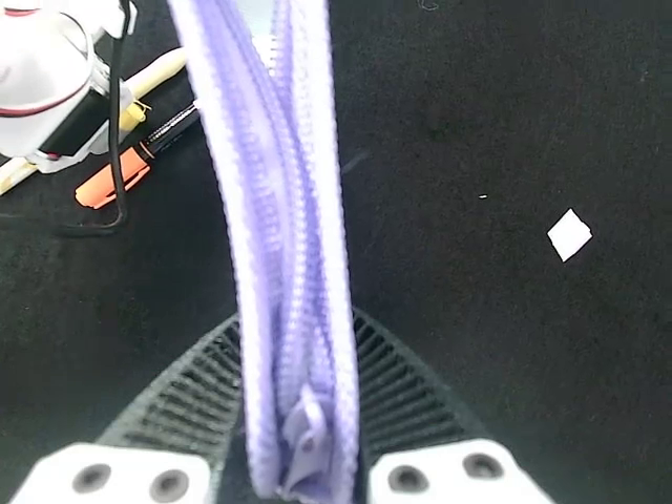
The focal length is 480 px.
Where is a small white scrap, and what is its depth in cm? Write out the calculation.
Pixel: (569, 232)
Opposite edges: (555, 248), (583, 220)
Apparent size = √((583 − 555)² + (248 − 220)²) = 40 px
Real size ≈ 2.3 cm
Distance from the camera = focal length × real size ÷ apparent size = 480 × 2.3 ÷ 40 = 27.6 cm
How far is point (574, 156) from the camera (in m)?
0.274
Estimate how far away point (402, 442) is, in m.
0.085
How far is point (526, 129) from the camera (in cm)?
27.2
